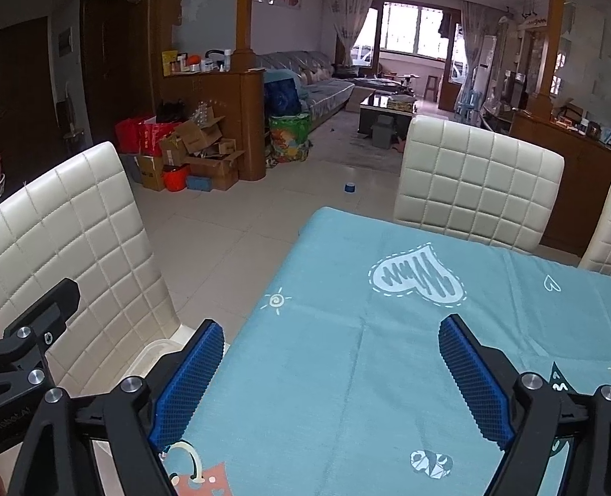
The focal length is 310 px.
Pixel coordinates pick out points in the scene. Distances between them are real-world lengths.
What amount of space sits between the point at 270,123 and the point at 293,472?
259.7cm

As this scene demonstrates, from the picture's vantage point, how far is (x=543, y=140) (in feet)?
4.574

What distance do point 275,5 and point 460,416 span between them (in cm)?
457.4

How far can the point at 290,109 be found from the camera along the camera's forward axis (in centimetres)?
256.6

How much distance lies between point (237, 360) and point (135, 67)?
2.688 metres

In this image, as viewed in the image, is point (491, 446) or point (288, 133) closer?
point (491, 446)

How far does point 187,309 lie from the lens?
1.393 m

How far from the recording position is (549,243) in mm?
1716

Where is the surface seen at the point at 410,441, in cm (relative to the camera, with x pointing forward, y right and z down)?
(27.9, 11.1, 21.6)

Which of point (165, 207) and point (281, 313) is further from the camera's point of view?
point (165, 207)

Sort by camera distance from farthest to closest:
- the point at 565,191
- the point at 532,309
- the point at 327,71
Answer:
the point at 327,71
the point at 565,191
the point at 532,309

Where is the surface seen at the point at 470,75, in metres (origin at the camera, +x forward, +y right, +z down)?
(4.308, 2.911, -3.096)

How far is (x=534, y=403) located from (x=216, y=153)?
236.0 centimetres

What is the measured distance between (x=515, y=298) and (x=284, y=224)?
1.596 m

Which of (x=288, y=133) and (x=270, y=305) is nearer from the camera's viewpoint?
(x=270, y=305)

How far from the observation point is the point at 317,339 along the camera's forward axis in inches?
15.54

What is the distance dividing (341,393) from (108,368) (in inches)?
20.67

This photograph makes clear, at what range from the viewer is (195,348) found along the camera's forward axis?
0.314 ft

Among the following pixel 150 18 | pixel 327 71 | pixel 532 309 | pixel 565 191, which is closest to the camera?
pixel 532 309

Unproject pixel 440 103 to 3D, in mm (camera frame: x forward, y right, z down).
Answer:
(4927, 2501, -2723)

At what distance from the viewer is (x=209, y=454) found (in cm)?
26.7

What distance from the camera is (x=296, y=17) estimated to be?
3808 millimetres

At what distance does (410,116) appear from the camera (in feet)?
9.483
